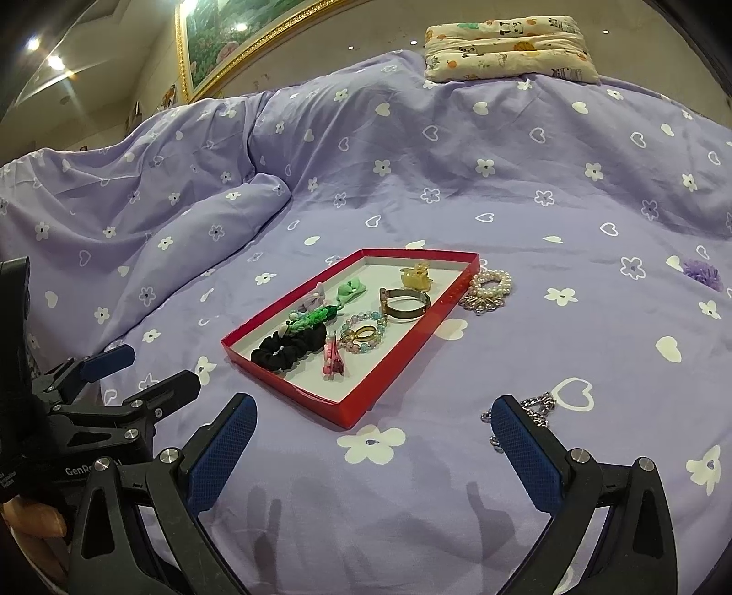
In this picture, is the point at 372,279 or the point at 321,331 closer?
the point at 321,331

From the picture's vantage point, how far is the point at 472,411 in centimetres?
18.4

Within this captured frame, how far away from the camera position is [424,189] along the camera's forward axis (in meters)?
0.572

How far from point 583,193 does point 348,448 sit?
600 millimetres

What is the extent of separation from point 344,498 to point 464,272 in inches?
10.58

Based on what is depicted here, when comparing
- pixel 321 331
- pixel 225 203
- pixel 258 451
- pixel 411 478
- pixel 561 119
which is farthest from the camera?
pixel 225 203

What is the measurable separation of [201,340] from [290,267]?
0.228 metres

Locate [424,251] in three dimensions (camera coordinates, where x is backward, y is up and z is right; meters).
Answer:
(-0.414, 0.095, 0.079)

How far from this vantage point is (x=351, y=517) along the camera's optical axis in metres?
0.123

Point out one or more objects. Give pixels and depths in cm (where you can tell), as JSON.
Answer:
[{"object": "silver link chain", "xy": [538, 404]}, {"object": "small purple fabric flower", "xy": [702, 271]}, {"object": "flower charm", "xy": [489, 288], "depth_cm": 30.7}]

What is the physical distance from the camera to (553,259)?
1.089 feet

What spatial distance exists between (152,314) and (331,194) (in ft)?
1.764

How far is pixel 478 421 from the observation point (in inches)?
6.85

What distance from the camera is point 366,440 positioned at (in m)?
0.172

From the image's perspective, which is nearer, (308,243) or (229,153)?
(308,243)

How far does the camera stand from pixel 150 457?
7.8 centimetres

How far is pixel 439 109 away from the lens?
0.502 m

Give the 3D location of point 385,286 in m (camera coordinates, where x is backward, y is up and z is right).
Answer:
(-0.398, 0.040, 0.020)
